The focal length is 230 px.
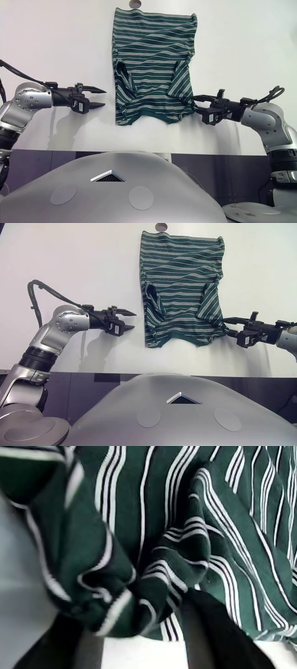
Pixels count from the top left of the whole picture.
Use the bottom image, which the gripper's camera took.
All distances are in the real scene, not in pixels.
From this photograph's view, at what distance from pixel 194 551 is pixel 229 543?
40 millimetres

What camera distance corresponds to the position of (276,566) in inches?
6.63

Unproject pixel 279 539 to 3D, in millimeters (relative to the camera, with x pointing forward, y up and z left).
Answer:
(202, 15, -114)

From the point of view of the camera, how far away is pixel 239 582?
13.5cm

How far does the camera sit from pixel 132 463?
11.9 centimetres

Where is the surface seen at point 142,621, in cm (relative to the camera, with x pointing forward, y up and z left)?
(7.7, -2.2, 0.2)

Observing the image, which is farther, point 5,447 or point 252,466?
point 252,466

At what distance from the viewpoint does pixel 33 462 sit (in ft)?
0.274

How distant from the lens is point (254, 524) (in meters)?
0.158

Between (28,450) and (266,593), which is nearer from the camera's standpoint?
(28,450)

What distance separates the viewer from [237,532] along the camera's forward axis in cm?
14.4

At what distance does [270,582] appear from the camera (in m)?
0.160

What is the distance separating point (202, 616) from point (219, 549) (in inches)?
2.56

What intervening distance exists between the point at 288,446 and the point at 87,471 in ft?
0.753

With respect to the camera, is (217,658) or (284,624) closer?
(217,658)

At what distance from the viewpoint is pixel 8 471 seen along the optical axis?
0.086 metres

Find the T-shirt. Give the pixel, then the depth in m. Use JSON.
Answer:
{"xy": [230, 466], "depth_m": 0.157}

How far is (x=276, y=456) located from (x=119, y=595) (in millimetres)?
218
